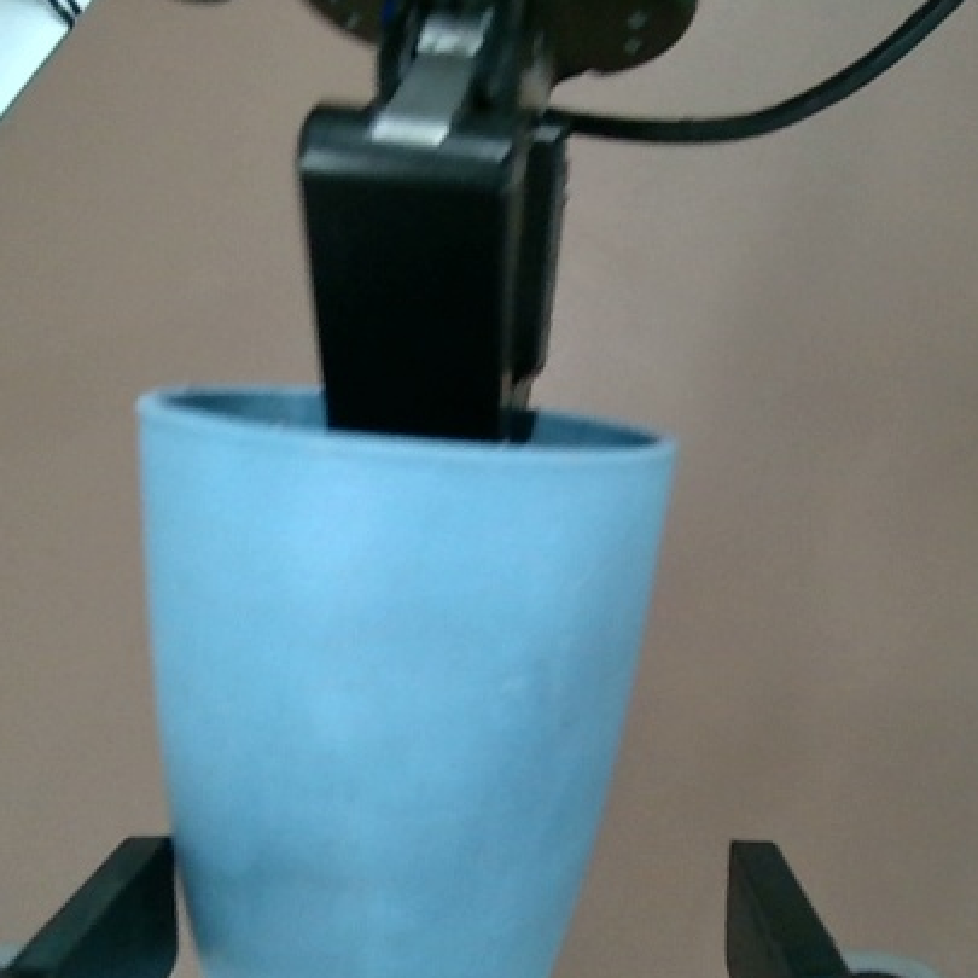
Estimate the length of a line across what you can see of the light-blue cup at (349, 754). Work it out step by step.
Real size ≈ 6.9 cm
Opposite edges: (160, 736), (610, 779)
Apparent size = √((610 − 160)² + (779 − 736)²) = 452 px
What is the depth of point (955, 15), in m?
0.766
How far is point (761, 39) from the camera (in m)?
0.747
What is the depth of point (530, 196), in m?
0.185
